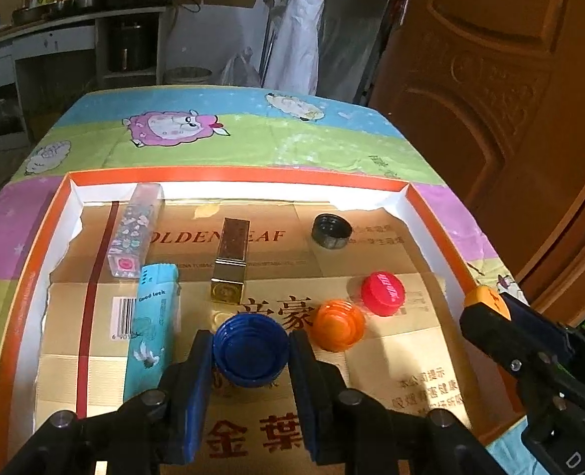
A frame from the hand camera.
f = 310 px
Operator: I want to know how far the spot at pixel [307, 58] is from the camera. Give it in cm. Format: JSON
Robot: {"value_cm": 123.7}
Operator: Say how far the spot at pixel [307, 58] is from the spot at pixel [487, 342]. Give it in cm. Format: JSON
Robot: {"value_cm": 141.5}
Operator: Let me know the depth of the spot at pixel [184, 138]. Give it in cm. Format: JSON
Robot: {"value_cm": 31.7}
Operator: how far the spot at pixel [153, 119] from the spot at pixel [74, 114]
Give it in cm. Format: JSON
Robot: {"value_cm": 13.5}
